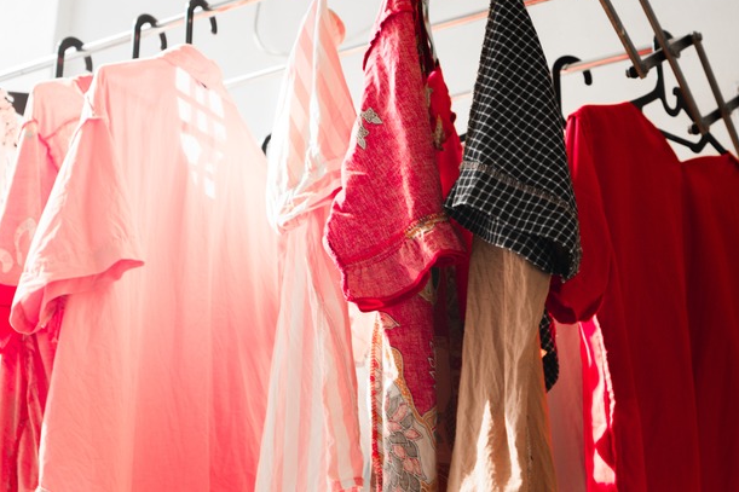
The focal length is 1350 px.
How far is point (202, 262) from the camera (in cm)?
178.5
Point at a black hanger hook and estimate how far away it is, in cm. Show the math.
Position in the image: (560, 69)
Edges: (554, 97), (578, 58)
Size in the image = √((578 − 554)² + (97 − 58)²) = 46 px
True size ≈ 6.2 cm
Depth = focal length × true size ÷ size in the image = 1350 × 6.2 ÷ 46 = 182.0 cm
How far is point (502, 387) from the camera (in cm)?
138.3
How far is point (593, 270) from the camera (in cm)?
149.5
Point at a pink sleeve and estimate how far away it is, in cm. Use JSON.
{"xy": [12, 239], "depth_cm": 169.5}
